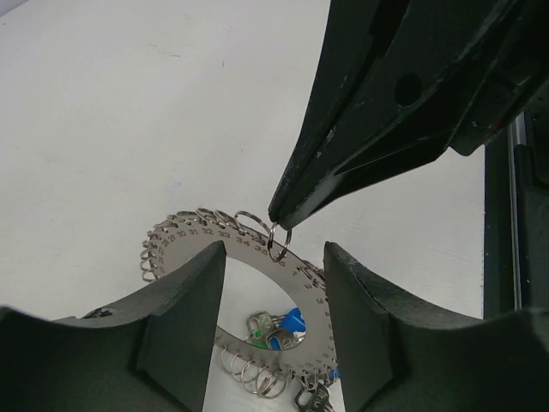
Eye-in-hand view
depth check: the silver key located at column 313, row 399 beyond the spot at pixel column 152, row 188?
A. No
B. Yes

A

